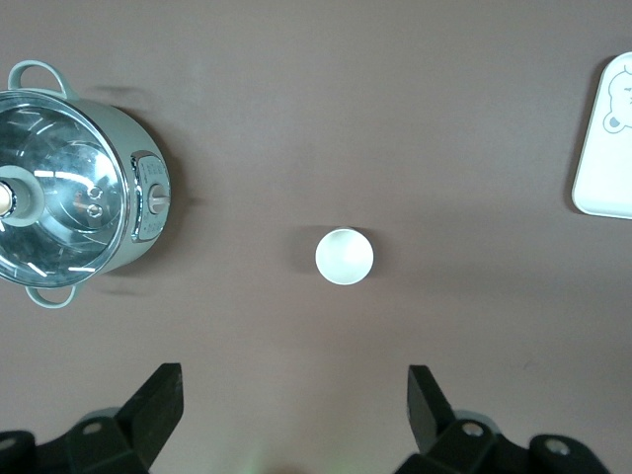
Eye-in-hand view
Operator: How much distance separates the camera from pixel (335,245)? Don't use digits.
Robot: Fifty-two centimetres.
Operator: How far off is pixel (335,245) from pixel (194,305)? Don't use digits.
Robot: Twenty-seven centimetres.
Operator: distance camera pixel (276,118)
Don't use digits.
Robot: Fifty-six centimetres.
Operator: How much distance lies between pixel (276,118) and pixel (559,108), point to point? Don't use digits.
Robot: Forty centimetres.
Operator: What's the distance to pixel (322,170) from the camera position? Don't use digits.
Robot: Fifty-seven centimetres.
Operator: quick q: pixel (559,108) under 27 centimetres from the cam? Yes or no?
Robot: No.
